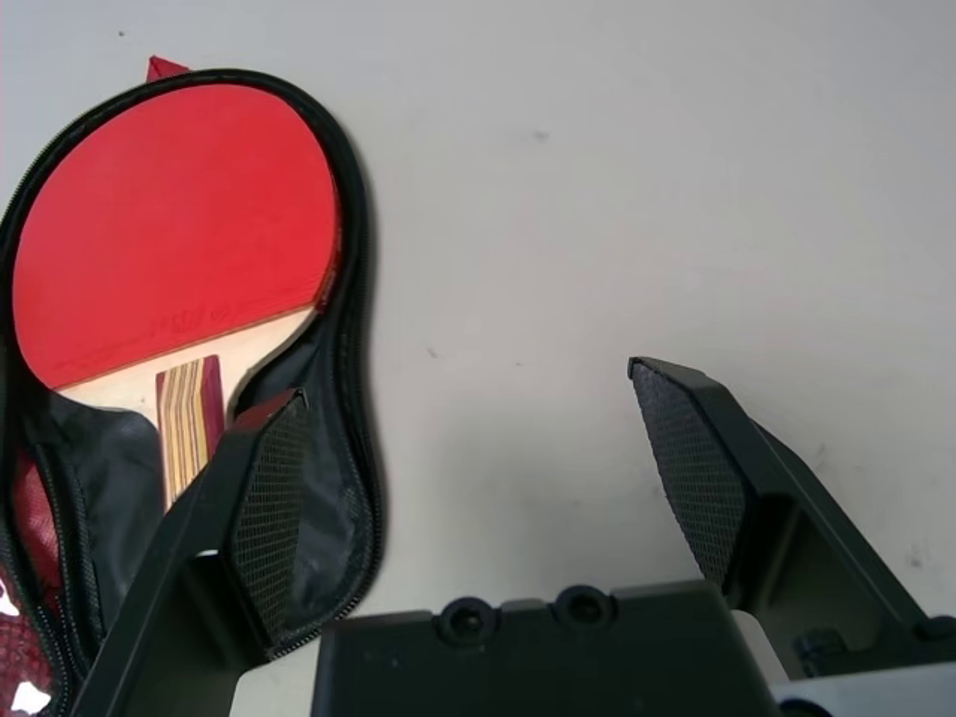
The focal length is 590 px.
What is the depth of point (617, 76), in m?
0.26
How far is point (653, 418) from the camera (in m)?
0.12
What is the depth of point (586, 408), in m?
0.22
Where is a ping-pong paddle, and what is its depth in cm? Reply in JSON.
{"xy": [181, 235], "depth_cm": 25.2}
